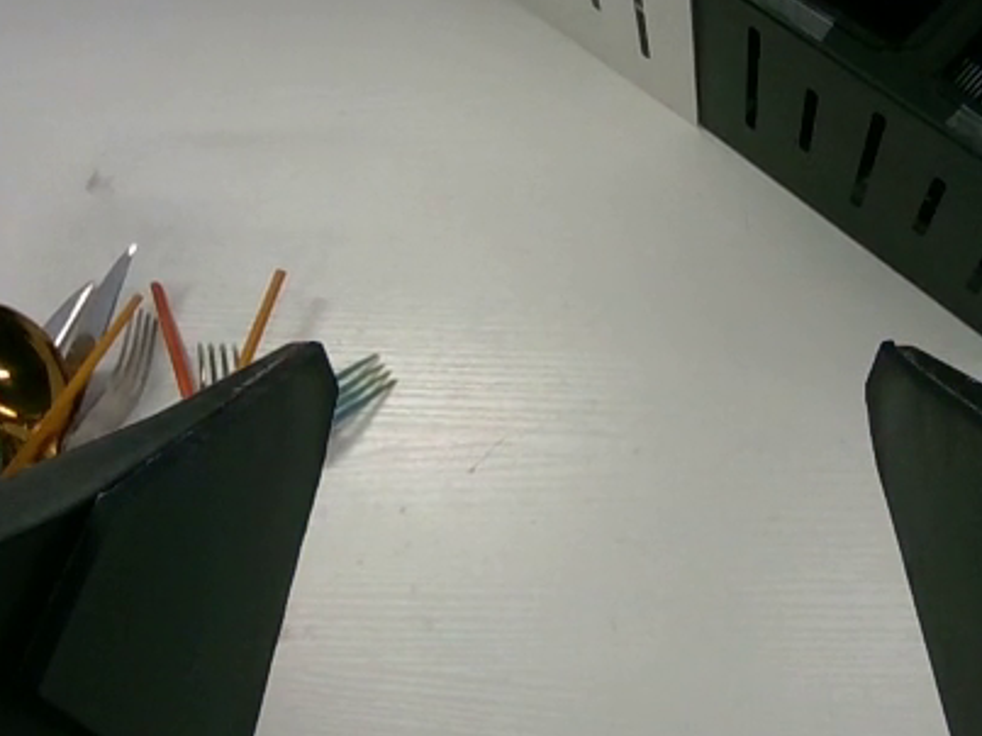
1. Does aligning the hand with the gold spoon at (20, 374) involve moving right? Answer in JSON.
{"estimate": false}
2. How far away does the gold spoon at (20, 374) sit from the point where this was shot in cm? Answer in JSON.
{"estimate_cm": 44}
